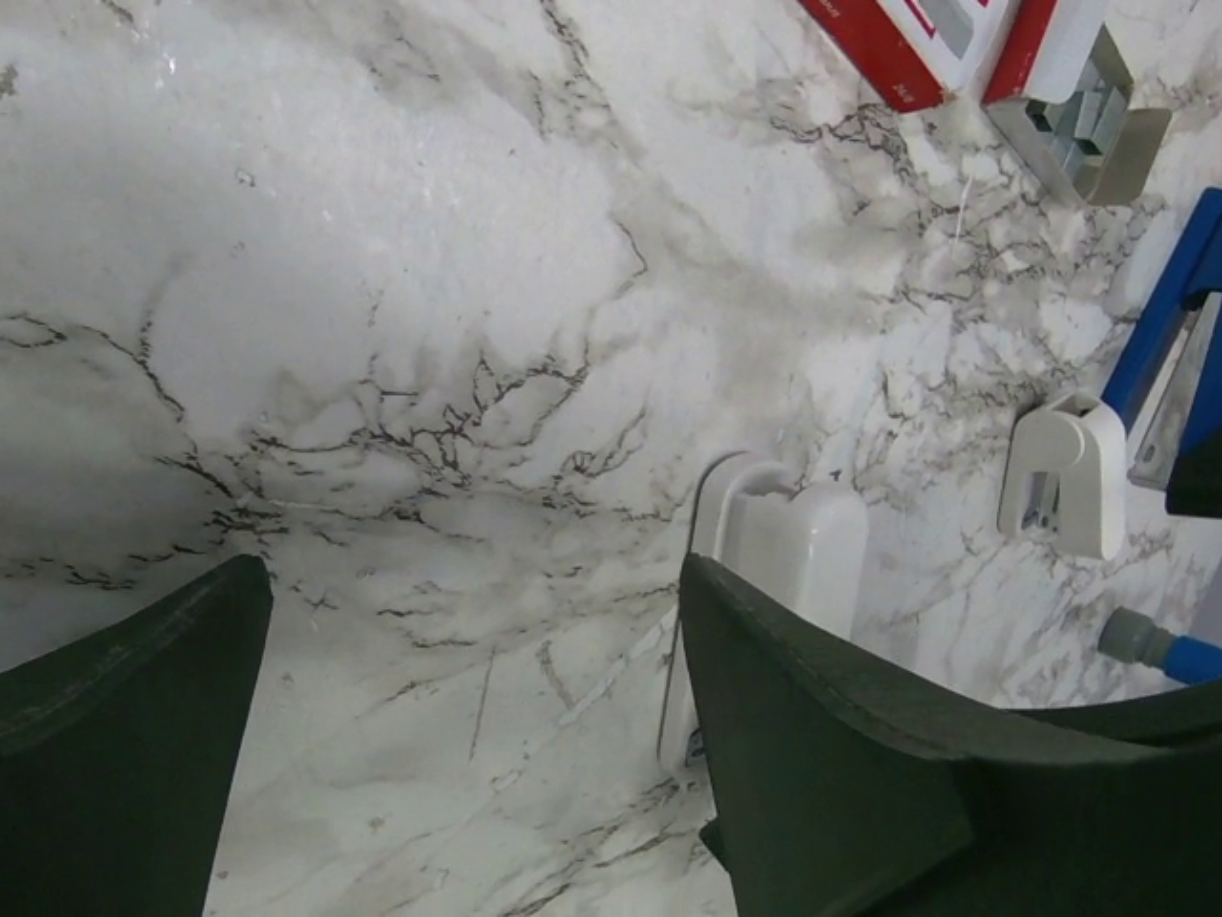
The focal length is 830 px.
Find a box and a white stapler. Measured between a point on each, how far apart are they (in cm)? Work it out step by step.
Box: at (917, 42), depth ≈ 19.9 cm
White stapler: at (1062, 497), depth ≈ 33.2 cm
Offset across the image ≈ 16.9 cm
Depth offset = 33.2 - 19.9 = 13.3 cm
Distance = √(offset across the image² + depth offset²) = √(16.9² + 13.3²) = 21.5 cm
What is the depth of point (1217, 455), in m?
0.351
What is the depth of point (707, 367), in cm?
21.4
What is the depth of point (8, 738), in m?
0.071
